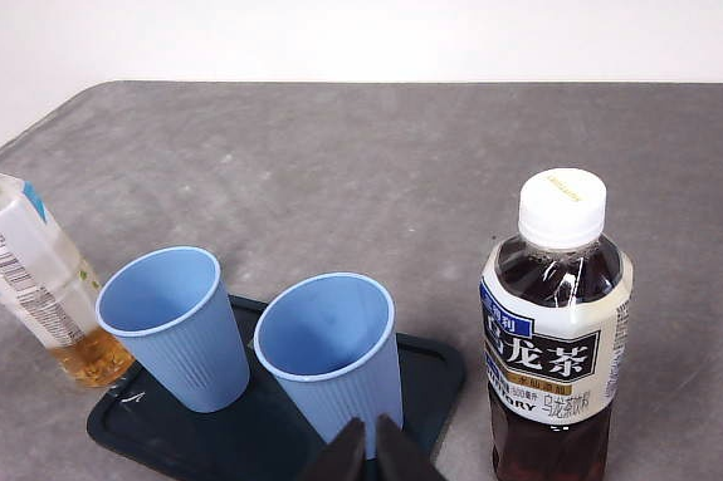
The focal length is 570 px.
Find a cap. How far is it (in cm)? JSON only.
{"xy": [562, 200], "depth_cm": 20.1}
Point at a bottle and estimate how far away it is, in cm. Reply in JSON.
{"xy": [556, 281], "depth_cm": 20.8}
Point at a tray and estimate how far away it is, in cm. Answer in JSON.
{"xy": [240, 452], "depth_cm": 39.6}
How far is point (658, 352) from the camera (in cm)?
39.2
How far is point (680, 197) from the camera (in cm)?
49.4
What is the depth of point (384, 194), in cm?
58.3
